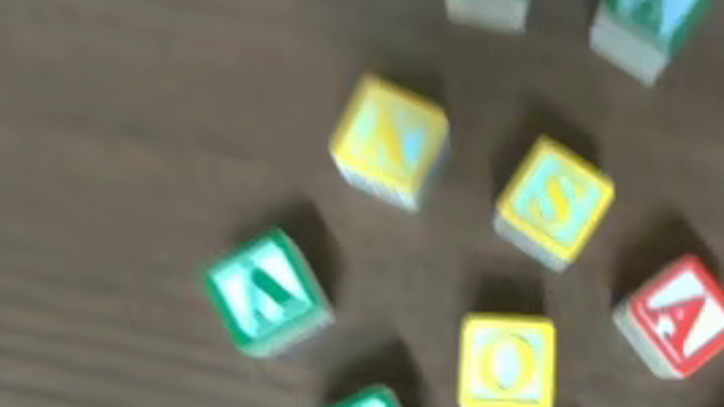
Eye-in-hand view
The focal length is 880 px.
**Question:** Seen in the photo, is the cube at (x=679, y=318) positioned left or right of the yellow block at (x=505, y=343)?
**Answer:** Right.

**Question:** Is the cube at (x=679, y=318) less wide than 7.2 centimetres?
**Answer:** Yes.

